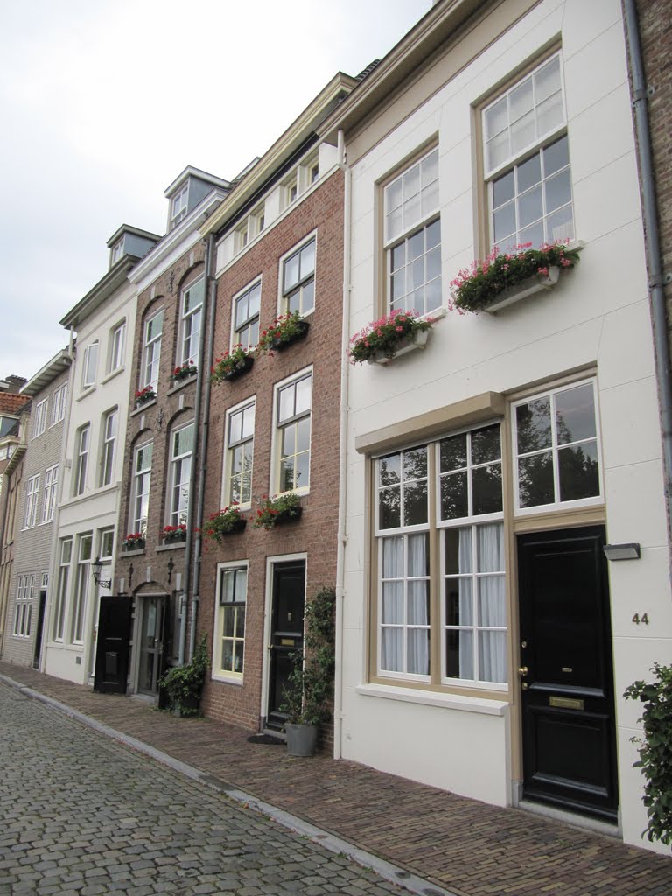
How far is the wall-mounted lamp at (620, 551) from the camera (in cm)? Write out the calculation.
Edges: (604, 553), (640, 551)
Physical size ~ 29.1 cm
Apparent size = sqrt((640 - 604)**2 + (553 - 551)**2) = 36 px
Focal length ~ 740 px
Distance from the camera = focal length * physical size / apparent size = 740 * 29.1 / 36 = 598.2 cm
